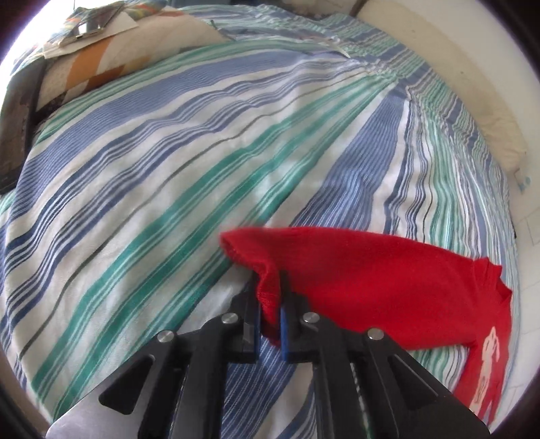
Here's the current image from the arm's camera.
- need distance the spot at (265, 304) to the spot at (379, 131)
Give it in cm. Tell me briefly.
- The spot at (379, 131) lies at a distance from the spot at (265, 304) of about 26.6 centimetres.
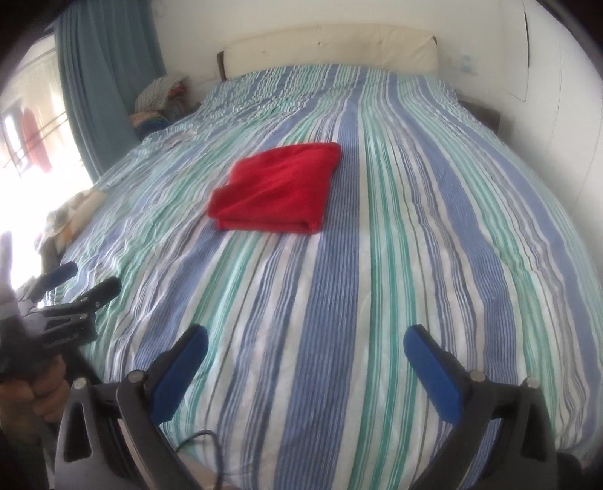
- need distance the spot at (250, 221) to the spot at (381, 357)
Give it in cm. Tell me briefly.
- The spot at (381, 357) lies at a distance from the spot at (250, 221) of about 25.4 centimetres.
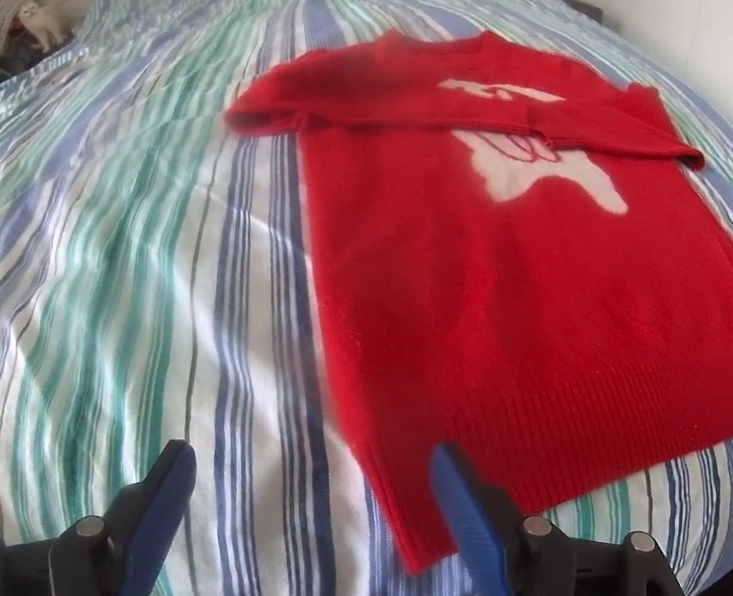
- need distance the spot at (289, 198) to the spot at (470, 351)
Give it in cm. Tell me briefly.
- The spot at (470, 351) lies at a distance from the spot at (289, 198) of about 13.7 centimetres.
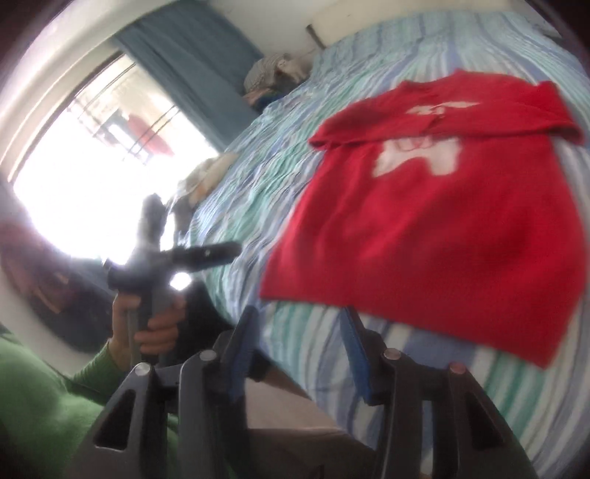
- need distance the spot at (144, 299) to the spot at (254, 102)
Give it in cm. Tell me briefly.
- The spot at (254, 102) lies at a distance from the spot at (144, 299) of about 217.8 centimetres.
